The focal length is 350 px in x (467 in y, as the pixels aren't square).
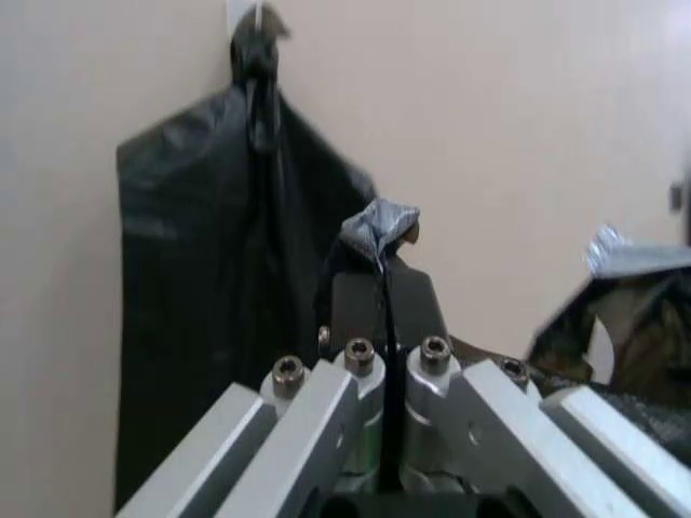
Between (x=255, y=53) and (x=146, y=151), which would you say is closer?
(x=146, y=151)

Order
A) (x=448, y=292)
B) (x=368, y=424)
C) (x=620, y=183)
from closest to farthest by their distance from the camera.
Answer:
(x=368, y=424) < (x=448, y=292) < (x=620, y=183)

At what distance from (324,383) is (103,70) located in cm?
37.6

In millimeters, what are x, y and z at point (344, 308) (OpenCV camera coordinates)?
(0, 11, 107)

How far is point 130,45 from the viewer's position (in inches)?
13.59

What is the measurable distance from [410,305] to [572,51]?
1081 millimetres

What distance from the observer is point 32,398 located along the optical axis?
30.5 centimetres

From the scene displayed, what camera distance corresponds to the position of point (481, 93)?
692mm

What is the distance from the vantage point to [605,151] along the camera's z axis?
103.1 centimetres

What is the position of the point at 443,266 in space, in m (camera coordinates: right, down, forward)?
(0.178, 0.009, 0.627)

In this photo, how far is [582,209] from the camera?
0.967m

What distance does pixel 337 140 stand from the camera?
1.625 feet

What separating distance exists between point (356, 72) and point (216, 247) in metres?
0.293

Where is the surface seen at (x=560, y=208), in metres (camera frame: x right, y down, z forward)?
(0.556, -0.097, 0.891)

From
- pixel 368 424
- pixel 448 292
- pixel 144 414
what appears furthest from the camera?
pixel 448 292

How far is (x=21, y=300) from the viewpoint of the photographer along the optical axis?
30.1 centimetres

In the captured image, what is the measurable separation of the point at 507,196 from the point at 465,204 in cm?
14.9

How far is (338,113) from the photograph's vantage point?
19.46 inches

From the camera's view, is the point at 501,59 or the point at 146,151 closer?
the point at 146,151

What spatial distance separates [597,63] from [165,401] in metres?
1.226

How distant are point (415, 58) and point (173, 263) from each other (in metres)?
0.457

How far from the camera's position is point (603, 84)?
3.291 ft
